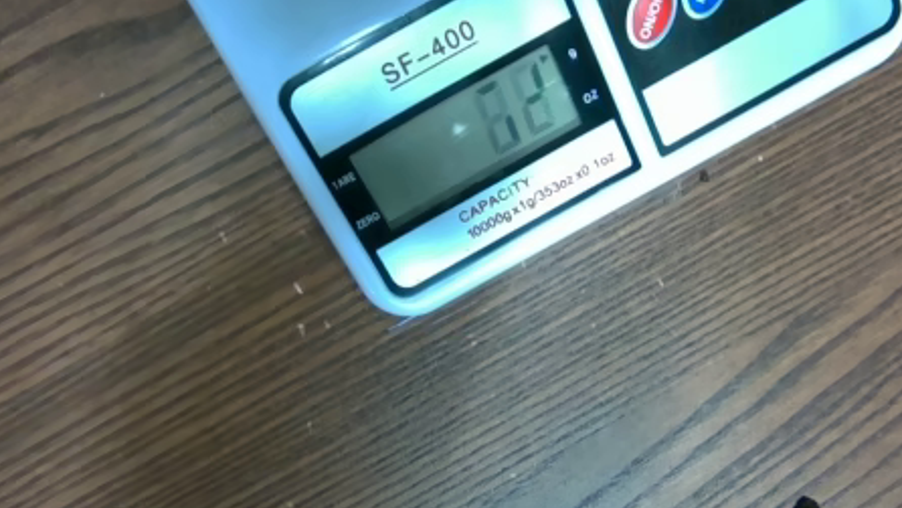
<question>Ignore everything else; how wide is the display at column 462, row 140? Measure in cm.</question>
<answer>1.9 centimeters</answer>
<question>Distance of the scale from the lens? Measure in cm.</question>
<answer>Roughly 14.8 centimeters from the viewpoint.</answer>
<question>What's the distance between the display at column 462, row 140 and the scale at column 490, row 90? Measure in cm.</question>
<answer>That's roughly 1.3 centimeters.</answer>
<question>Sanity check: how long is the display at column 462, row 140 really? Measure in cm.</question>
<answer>Maybe 5.1 centimeters.</answer>
